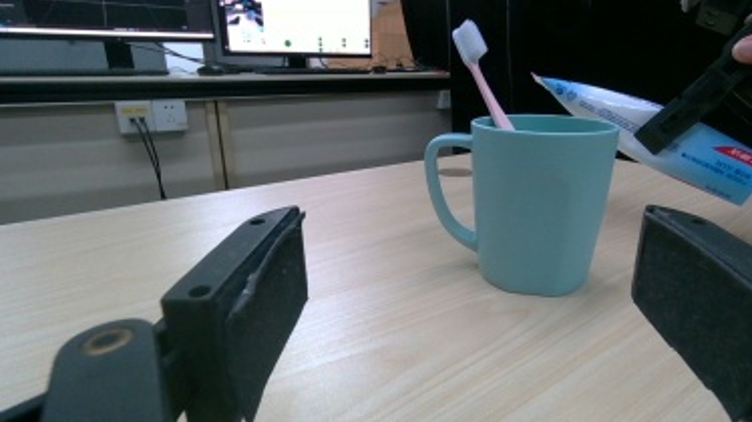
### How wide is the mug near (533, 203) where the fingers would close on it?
around 10.6 centimetres

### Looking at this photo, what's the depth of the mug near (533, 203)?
around 24.3 centimetres

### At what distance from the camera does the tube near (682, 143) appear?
around 32.1 centimetres

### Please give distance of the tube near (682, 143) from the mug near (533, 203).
around 15.8 centimetres

